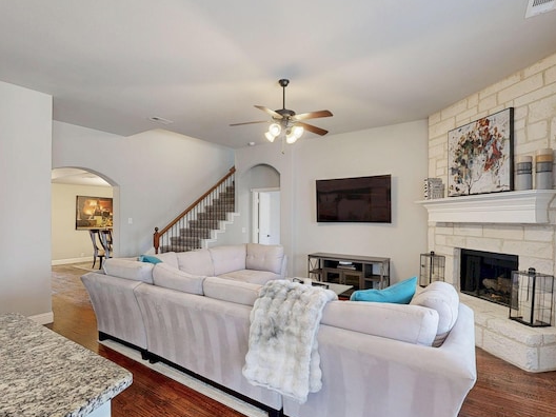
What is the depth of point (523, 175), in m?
3.043
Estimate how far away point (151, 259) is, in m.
3.775
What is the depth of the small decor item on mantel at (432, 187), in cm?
438.7
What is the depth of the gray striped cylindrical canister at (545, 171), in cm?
286.9
